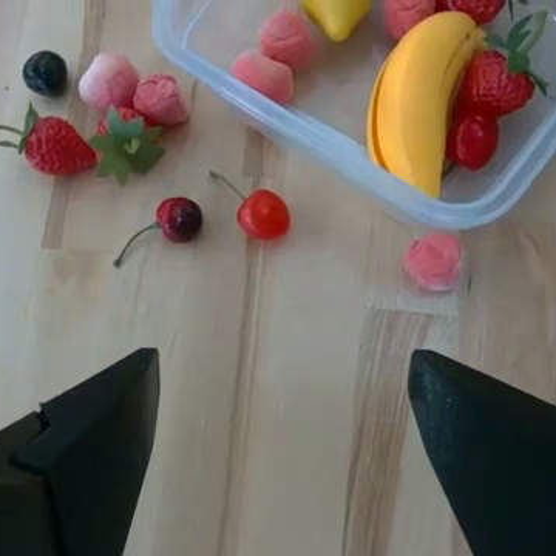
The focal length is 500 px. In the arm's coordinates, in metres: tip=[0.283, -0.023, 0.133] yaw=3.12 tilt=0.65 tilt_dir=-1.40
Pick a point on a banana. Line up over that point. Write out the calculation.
Banana: pixel (430, 56)
Where the gripper would land: (306, 402)
Gap right in the picture ≈ 0.064 m
Gap up in the picture ≈ 0.148 m
Picture right, in the arm's axes = (cos(yaw), sin(yaw)) = (cos(3.12), sin(3.12)) = (-1.000, 0.022)
Picture up, in the arm's axes = (-sin(yaw), cos(yaw)) = (-0.022, -1.000)
Move = gap right × picture right + gap up × picture up = 0.064 × (-1.000, 0.022) + 0.148 × (-0.022, -1.000) = (-0.067, -0.147) m
Goal = tip + move = (0.283, -0.023) + (-0.067, -0.147) = (0.216, -0.170) m
Length of the move = √((-0.067)² + (-0.147)²) = 0.162 m
Lined up already (within 0.02 m)? 0.162 ≥ 0.02, so no
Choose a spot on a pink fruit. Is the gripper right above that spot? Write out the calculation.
Pink fruit: pixel (264, 74)
Where the gripper would land: (306, 402)
Gap right in the picture ≈ -0.012 m
Gap up in the picture ≈ 0.156 m
Picture right, in the arm's axes = (cos(yaw), sin(yaw)) = (cos(3.12), sin(3.12)) = (-1.000, 0.022)
Picture up, in the arm's axes = (-sin(yaw), cos(yaw)) = (-0.022, -1.000)
Move = gap right × picture right + gap up × picture up = -0.012 × (-1.000, 0.022) + 0.156 × (-0.022, -1.000) = (0.009, -0.156) m
Goal = tip + move = (0.283, -0.023) + (0.009, -0.156) = (0.292, -0.179) m
Length of the move = √(0.009² + (-0.156)²) = 0.156 m
Lined up (within 0.02 m)? 0.156 ≥ 0.02, so no
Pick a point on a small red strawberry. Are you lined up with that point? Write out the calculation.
Small red strawberry: pixel (59, 155)
Where the gripper would land: (306, 402)
Gap right in the picture ≈ -0.124 m
Gap up in the picture ≈ 0.128 m
Picture right, in the arm's axes = (cos(yaw), sin(yaw)) = (cos(3.12), sin(3.12)) = (-1.000, 0.022)
Picture up, in the arm's axes = (-sin(yaw), cos(yaw)) = (-0.022, -1.000)
Move = gap right × picture right + gap up × picture up = -0.124 × (-1.000, 0.022) + 0.128 × (-0.022, -1.000) = (0.121, -0.131) m
Goal = tip + move = (0.283, -0.023) + (0.121, -0.131) = (0.404, -0.154) m
Length of the move = √(0.121² + (-0.131)²) = 0.178 m
Lined up (within 0.02 m)? 0.178 ≥ 0.02, so no
